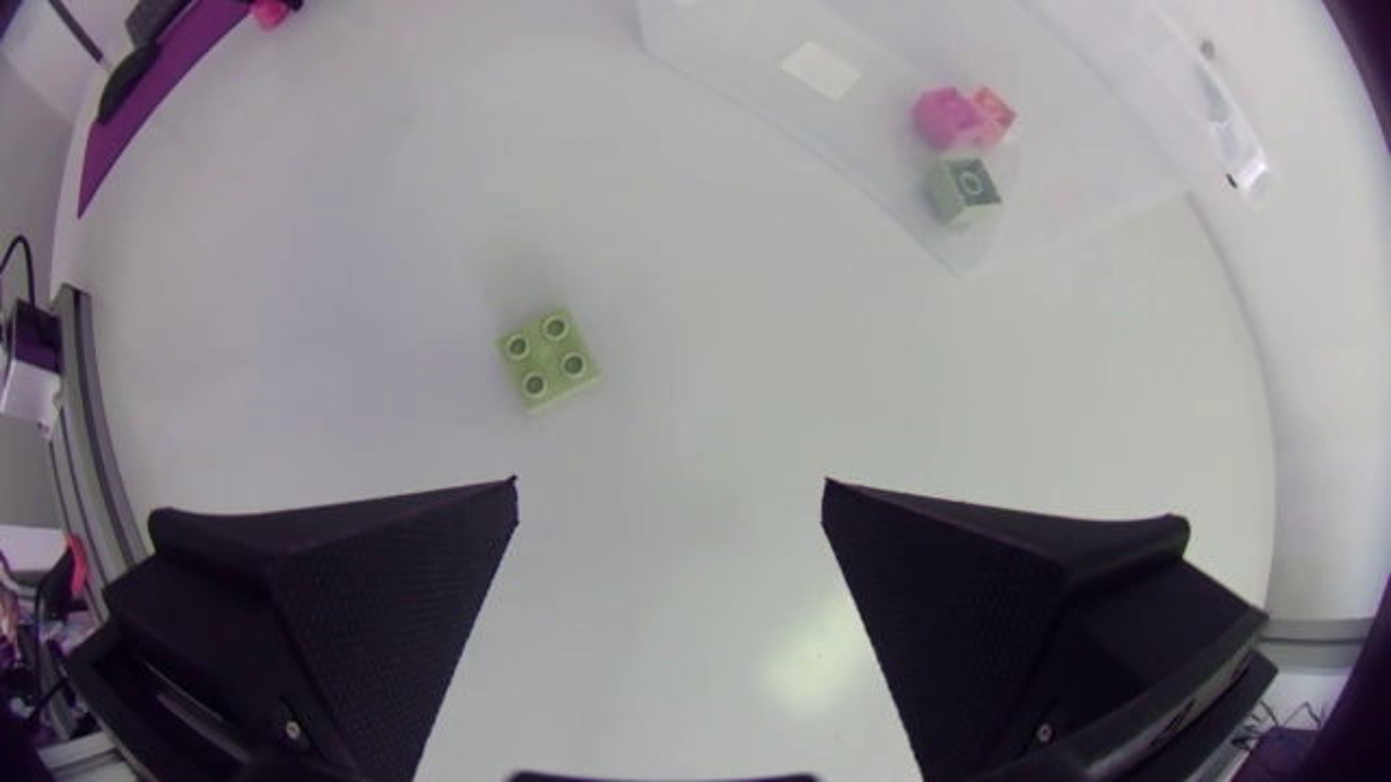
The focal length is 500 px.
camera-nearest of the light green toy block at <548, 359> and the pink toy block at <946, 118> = light green toy block
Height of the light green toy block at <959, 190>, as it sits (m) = 0.026
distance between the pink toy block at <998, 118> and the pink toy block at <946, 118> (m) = 0.053
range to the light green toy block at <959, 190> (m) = 0.214
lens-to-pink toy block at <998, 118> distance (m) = 0.231
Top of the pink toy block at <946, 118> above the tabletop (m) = 0.025
